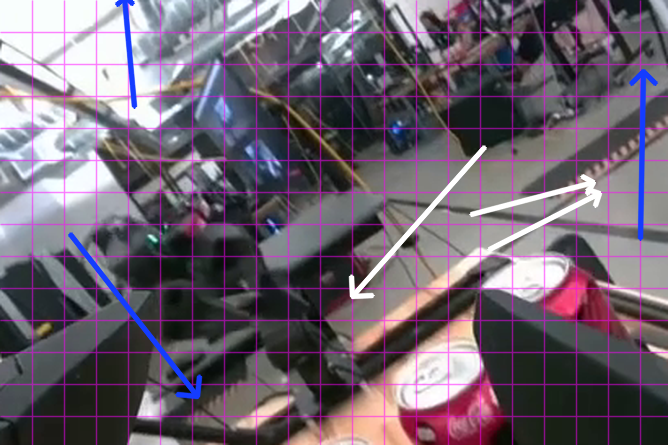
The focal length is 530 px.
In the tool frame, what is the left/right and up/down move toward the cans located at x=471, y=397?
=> Right 0.084 m, then down 0.110 m.
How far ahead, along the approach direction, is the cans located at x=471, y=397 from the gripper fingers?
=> Around 0.108 m.
